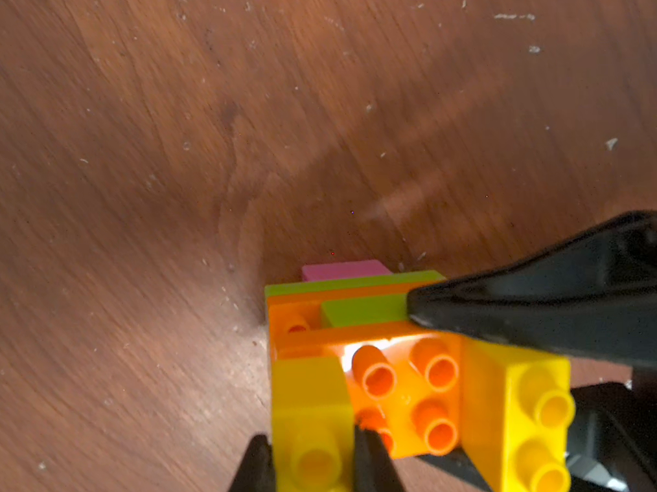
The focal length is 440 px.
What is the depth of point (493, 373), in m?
0.105
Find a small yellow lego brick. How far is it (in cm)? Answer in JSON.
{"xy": [518, 406], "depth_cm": 10.1}
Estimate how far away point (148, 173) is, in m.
0.155
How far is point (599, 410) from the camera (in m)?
0.133
